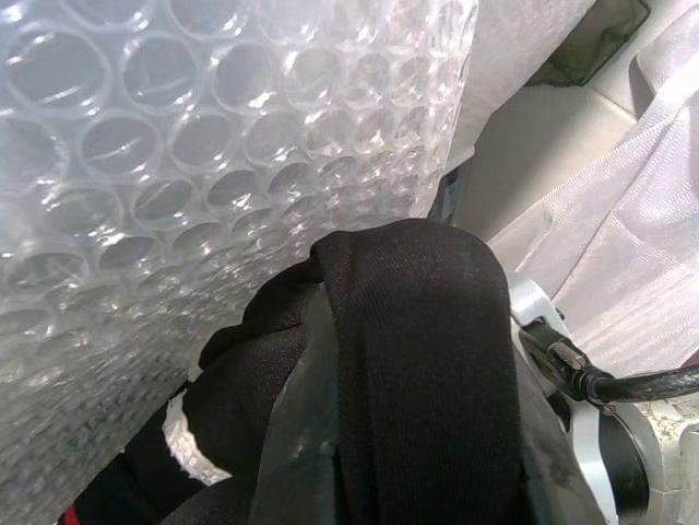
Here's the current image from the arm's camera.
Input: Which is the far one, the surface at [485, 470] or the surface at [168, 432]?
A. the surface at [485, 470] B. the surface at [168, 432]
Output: B
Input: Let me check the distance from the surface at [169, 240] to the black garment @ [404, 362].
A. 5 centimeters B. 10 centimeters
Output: A
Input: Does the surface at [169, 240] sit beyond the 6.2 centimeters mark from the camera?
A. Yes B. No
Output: A
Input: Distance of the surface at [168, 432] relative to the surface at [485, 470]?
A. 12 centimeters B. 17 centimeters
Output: A
